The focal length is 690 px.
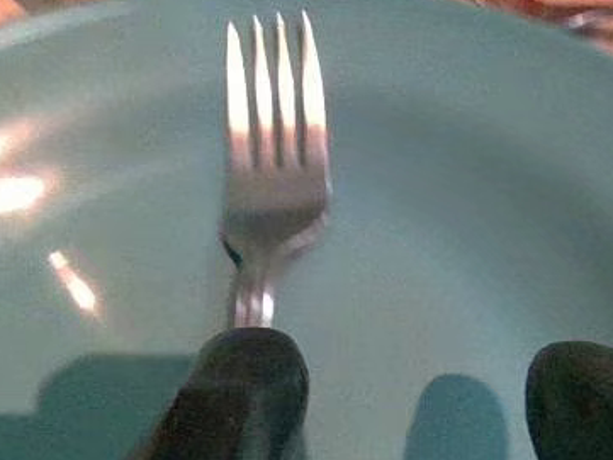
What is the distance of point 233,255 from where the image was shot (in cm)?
15.1

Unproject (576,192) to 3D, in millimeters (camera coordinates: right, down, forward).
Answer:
(53, -7, 135)

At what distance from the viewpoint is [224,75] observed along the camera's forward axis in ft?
0.544

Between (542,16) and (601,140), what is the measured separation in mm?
92

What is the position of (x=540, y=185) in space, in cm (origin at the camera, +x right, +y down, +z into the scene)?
(4.8, -0.9, 13.9)

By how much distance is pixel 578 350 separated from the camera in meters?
0.094

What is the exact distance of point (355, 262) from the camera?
148 mm

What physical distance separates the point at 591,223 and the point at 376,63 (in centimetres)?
6.1

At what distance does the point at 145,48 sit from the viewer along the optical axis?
0.170 meters

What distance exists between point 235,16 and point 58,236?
2.61 inches

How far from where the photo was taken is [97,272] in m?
0.155

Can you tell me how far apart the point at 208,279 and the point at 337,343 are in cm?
3.3

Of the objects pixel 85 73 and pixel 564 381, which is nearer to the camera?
pixel 564 381

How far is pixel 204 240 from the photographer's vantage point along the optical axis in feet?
0.512

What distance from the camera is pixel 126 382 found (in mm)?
139

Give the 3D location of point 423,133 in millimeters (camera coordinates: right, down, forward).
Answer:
(26, -21, 153)

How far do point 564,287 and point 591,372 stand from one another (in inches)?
1.88

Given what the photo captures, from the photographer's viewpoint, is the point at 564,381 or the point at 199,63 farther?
the point at 199,63

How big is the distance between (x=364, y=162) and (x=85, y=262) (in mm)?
65

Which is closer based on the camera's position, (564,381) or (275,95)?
(564,381)

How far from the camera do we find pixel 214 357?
0.306 ft
